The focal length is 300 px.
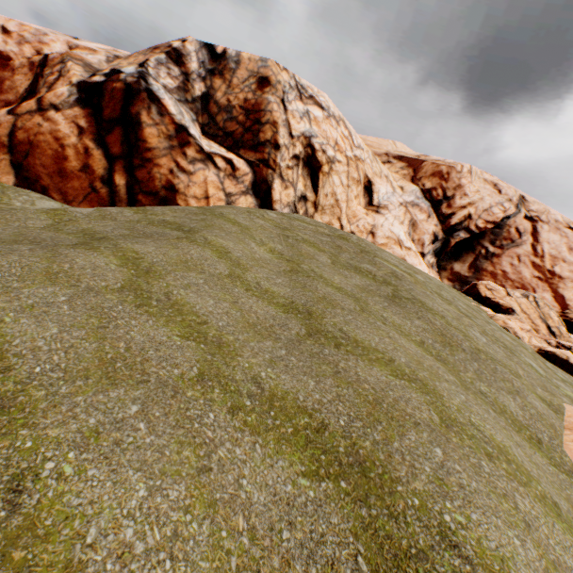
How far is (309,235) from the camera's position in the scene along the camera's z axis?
658 inches

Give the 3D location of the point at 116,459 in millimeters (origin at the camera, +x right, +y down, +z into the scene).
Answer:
(-1753, 1781, 3069)

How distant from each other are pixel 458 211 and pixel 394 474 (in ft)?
119

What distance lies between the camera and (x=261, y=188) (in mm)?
20226

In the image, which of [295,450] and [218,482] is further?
[295,450]

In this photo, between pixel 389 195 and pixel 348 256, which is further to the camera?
pixel 389 195

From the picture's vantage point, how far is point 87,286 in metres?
6.04

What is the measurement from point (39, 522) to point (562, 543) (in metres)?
6.23

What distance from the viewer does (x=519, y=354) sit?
12.7 meters

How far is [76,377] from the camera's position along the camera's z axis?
394cm

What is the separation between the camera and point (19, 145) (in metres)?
18.2

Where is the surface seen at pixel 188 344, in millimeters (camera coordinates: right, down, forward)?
(-1740, 1032, 5340)

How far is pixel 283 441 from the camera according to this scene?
4048mm

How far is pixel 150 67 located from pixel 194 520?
24642 mm

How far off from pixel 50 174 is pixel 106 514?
22.4 m

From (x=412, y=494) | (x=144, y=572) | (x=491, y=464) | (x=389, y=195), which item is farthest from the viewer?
(x=389, y=195)

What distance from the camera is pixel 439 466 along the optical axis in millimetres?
4154

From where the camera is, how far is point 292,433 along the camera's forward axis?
13.8 feet

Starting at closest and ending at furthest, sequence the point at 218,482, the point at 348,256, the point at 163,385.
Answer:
the point at 218,482 → the point at 163,385 → the point at 348,256

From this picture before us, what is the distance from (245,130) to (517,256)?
34360 mm

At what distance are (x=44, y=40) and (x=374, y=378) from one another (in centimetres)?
3014

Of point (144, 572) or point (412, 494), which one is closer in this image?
point (144, 572)

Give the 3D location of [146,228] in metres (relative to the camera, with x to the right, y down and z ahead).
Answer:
(-5.36, -2.22, 11.45)
